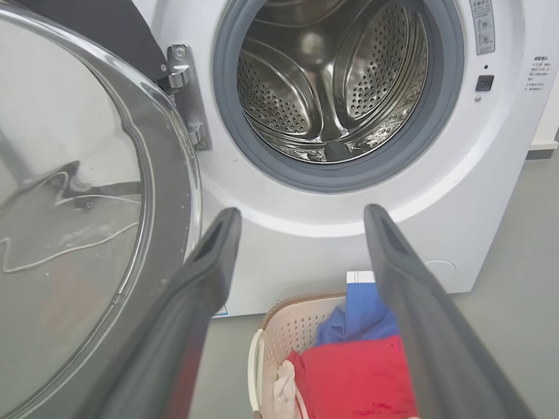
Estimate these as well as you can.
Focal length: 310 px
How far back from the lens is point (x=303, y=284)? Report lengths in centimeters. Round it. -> about 62 centimeters
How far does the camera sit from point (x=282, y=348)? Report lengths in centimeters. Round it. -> about 57 centimeters
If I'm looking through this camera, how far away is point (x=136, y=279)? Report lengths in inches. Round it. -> about 14 inches
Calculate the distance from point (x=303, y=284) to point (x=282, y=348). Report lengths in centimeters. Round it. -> about 12 centimeters
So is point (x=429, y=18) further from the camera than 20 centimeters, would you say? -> yes
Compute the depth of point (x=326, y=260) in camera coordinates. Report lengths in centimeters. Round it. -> about 58 centimeters
